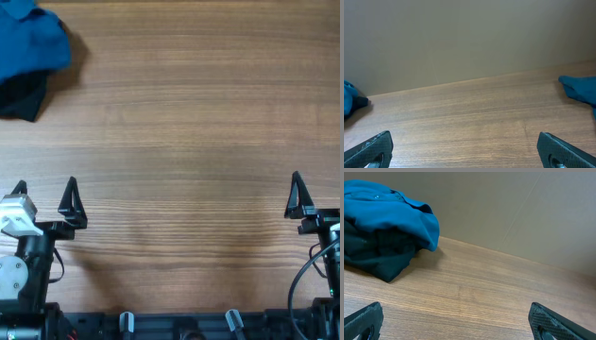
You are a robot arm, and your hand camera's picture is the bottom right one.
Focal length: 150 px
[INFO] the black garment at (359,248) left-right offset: left 19.7 centimetres
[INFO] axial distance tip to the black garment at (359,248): 20.7 centimetres
